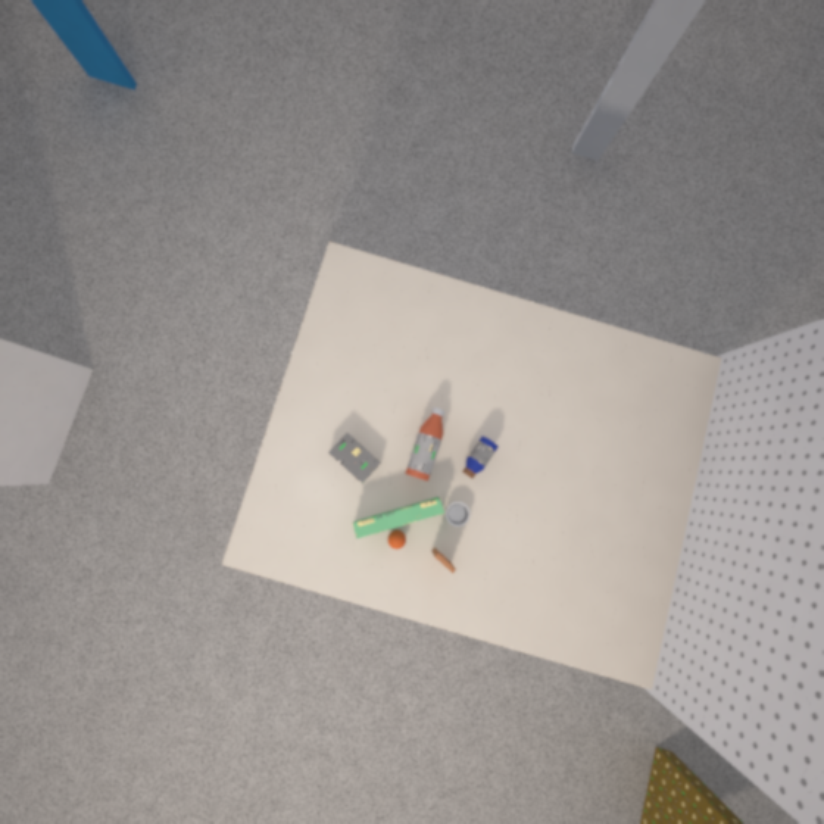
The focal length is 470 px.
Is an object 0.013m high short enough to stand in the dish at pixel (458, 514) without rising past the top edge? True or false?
true
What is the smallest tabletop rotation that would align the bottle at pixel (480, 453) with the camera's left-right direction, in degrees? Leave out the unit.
55
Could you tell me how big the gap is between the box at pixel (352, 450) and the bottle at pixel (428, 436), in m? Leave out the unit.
0.060
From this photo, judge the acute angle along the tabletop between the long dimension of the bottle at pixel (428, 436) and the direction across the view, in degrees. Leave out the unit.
71
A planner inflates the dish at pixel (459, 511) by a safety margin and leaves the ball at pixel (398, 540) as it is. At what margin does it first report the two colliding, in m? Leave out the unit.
0.100
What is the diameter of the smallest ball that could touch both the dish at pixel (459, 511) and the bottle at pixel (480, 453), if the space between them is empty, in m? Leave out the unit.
0.058
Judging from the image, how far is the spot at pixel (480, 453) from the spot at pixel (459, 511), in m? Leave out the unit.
0.145
